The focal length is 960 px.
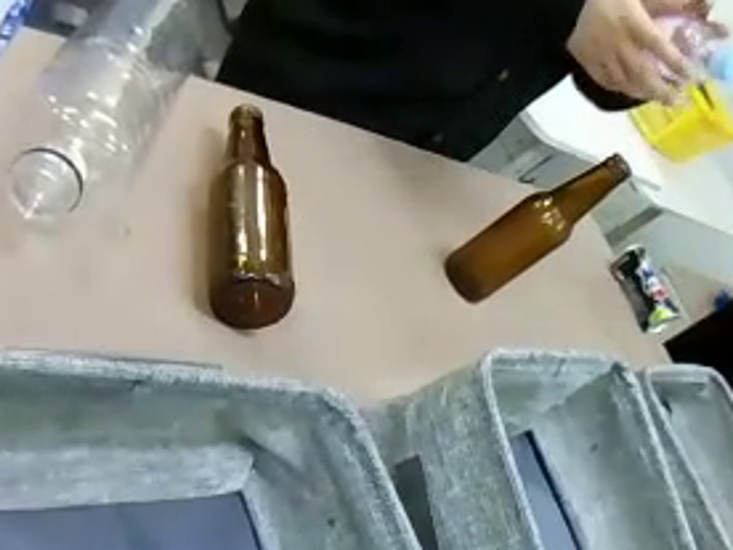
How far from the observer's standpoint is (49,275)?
51.9cm

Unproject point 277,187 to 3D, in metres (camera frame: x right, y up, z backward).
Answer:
(-0.060, 0.060, -0.646)

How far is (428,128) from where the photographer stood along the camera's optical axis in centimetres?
103.6

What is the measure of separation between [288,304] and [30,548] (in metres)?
0.253

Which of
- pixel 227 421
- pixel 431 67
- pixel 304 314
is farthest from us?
pixel 431 67

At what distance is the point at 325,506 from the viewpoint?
1.721 ft

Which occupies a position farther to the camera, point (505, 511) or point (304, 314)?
point (304, 314)

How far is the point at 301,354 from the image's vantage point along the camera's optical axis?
653 millimetres

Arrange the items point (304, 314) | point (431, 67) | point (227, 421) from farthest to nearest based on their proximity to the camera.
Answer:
1. point (431, 67)
2. point (304, 314)
3. point (227, 421)

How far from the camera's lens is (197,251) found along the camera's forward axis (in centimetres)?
63.3

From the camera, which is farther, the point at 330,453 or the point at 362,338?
the point at 362,338

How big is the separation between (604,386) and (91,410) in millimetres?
496

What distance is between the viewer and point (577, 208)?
0.839 m

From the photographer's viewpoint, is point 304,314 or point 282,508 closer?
point 282,508

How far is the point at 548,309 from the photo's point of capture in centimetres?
101.4

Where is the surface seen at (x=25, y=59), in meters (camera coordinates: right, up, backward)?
(-0.226, 0.147, -0.608)

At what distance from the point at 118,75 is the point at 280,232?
5.82 inches

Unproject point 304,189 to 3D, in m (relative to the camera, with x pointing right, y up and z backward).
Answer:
(-0.050, 0.069, -0.778)

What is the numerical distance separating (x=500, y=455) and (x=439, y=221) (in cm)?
41.8

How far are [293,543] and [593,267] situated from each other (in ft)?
2.576

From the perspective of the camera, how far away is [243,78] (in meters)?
1.014

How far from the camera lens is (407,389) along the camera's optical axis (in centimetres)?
72.1

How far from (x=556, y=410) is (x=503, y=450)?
27.6 centimetres
